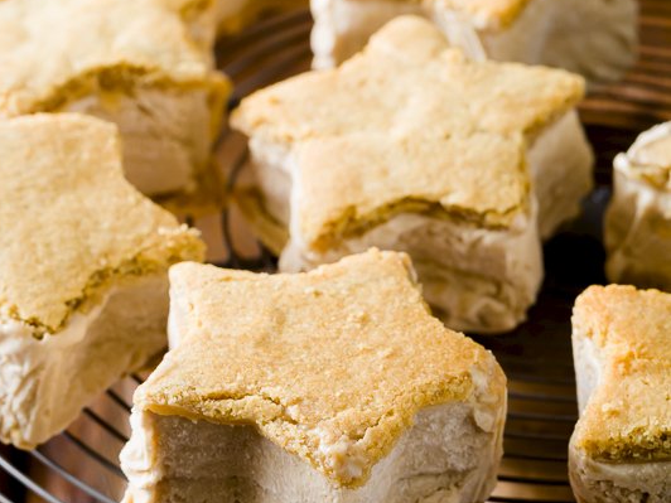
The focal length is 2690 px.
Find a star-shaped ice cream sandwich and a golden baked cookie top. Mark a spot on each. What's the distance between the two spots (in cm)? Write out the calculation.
Star-shaped ice cream sandwich: at (307, 426), depth ≈ 51.3 cm
Golden baked cookie top: at (314, 359), depth ≈ 52.9 cm
Gap across the image ≈ 1.2 cm
Depth gap = 52.9 - 51.3 = 1.6 cm
Straight-line distance = sqrt(gap across the image^2 + depth gap^2) = sqrt(1.2^2 + 1.6^2) = 2.0 cm
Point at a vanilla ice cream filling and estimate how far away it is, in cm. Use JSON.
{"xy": [304, 498], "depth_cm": 51.8}
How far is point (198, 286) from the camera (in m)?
0.545
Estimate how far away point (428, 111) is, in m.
0.598
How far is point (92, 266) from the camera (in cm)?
55.6
